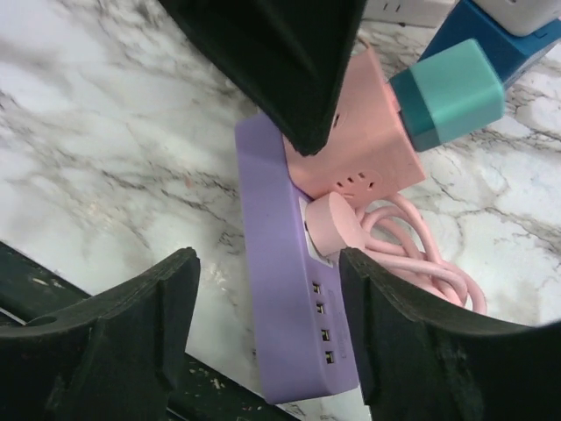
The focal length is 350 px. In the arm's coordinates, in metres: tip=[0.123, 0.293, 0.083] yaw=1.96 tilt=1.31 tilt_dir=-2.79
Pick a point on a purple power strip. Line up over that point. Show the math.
Purple power strip: at (302, 338)
Where the gripper would land: (264, 270)
Error right in the picture: about 0.016 m
Error up in the picture: about -0.032 m
Picture right, in the arm's axes = (cos(yaw), sin(yaw)) = (cos(1.96), sin(1.96)) = (-0.379, 0.925)
Picture up, in the arm's axes = (-sin(yaw), cos(yaw)) = (-0.925, -0.379)
Move = error right * picture right + error up * picture up = 0.016 * (-0.379, 0.925) + (-0.032) * (-0.925, -0.379) = (0.024, 0.027) m
New position = tip + move = (0.123, 0.293) + (0.024, 0.027) = (0.147, 0.320) m
Distance to move = sqrt(0.024^2 + 0.027^2) = 0.036 m
Lined up to begin with (within 0.02 m)? 0.036 >= 0.02, so no
